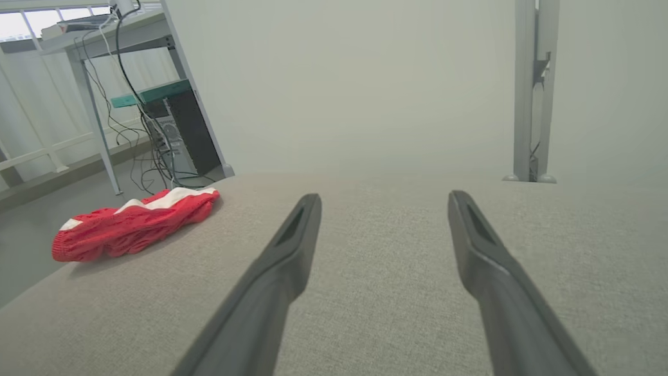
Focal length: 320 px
Hey, how wide's the garment? 7 centimeters.
I'd like the distance from the camera to the desk. 115 centimeters.
dist the desk to the garment? 121 centimeters.
Tell me the distance between the camera and the garment. 39 centimeters.
